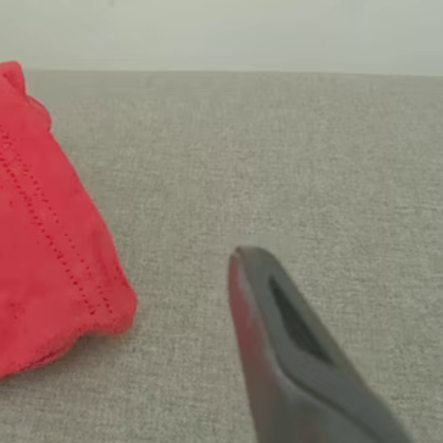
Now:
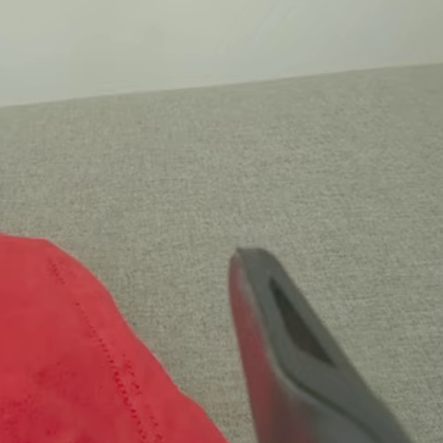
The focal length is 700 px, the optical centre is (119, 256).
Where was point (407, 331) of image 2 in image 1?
out of view
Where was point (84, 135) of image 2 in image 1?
[299, 127]
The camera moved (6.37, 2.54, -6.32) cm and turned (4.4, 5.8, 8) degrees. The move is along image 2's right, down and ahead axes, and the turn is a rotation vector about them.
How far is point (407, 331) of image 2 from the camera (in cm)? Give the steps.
Same point in image 1: out of view, so can't triangulate
Depth ≈ 24.2 cm
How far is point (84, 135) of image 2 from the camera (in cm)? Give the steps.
Same point in image 1: (299, 127)
Lens distortion: small
With the camera's turn undone = (299, 127) rotated by (-4.4, -5.8, -8) degrees = (208, 166)
Disparity in x = 208 - 84 = 124 px
Pixels from centre = 208 - 119 = 89 px
Depth = (focal length · move right - pixels from centre · move ahead) / disparity = (700 · 6.37 - 89 · (-6.32)) / 124 = (4459 - (-562.48)) / 124 = 5021.48 / 124 = 40.5 cm
